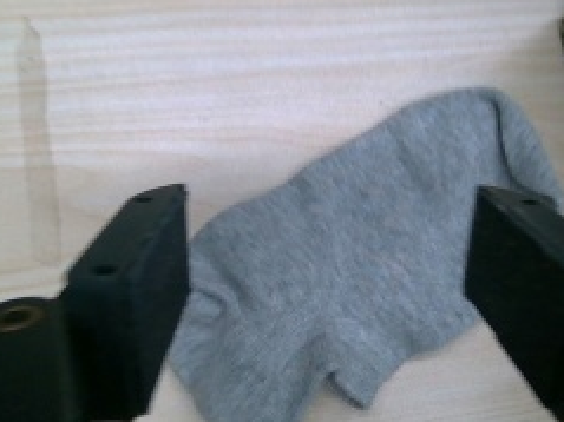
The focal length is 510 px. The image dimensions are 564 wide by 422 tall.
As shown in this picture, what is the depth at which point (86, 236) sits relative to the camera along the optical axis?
18.0 centimetres

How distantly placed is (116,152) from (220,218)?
0.046 metres

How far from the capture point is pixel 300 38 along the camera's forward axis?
196mm

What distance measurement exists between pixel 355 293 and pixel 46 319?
0.123 metres

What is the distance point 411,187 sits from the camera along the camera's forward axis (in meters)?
0.185

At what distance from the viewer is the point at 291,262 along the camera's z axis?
0.177m

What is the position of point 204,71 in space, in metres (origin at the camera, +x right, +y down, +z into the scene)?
(-0.029, -0.052, 0.192)

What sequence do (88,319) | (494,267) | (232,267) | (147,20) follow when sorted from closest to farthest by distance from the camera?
(88,319)
(494,267)
(232,267)
(147,20)

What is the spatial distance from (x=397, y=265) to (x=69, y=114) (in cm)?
13.0

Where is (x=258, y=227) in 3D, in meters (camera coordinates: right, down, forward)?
(-0.008, 0.006, 0.177)

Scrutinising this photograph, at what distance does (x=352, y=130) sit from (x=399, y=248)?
0.047 m

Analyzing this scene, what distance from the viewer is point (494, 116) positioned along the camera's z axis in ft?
0.622

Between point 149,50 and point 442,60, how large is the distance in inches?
4.37

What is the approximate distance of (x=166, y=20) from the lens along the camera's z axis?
7.66 inches

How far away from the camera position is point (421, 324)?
17.8 cm

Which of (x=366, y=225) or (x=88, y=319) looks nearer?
(x=88, y=319)

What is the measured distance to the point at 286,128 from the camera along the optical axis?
19.0cm

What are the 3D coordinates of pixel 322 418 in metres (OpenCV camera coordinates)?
(0.014, 0.072, 0.175)

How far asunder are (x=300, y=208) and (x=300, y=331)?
0.139ft

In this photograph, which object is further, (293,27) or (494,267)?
(293,27)

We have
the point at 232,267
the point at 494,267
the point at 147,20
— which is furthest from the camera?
the point at 147,20

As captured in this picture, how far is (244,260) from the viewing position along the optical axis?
17.4 cm

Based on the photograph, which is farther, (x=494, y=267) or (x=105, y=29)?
(x=105, y=29)
